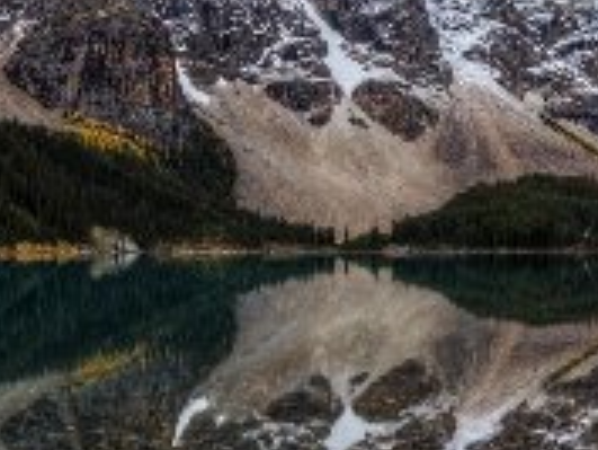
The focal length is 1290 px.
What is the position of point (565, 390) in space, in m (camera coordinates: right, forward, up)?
(7.02, 33.76, -4.34)

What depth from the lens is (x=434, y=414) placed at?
3000 cm

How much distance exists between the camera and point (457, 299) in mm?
79351

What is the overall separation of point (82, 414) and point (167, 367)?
1026cm

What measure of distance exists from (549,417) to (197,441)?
8.34m

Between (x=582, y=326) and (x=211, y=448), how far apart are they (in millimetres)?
33718

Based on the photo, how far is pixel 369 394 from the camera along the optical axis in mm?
33639

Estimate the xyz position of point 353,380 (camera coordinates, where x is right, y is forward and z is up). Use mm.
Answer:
(1539, 36495, -4385)

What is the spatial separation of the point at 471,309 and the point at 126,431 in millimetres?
44369

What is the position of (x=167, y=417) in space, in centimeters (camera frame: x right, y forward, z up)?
(-290, 2870, -425)

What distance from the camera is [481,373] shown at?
3822 centimetres

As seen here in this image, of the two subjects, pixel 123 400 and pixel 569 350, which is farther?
pixel 569 350

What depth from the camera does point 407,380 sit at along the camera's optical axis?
36730 millimetres

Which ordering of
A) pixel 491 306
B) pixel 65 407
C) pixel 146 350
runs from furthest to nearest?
1. pixel 491 306
2. pixel 146 350
3. pixel 65 407

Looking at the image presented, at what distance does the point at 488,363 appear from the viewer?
4108 cm

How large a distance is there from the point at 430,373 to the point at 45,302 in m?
37.9

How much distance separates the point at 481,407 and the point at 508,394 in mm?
2764

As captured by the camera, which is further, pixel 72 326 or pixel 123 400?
pixel 72 326

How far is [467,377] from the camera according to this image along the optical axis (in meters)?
37.4

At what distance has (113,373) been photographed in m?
37.4

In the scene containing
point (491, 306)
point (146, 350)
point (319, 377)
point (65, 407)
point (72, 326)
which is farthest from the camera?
point (491, 306)

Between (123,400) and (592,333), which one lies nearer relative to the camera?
(123,400)

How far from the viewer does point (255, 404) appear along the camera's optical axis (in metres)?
31.6
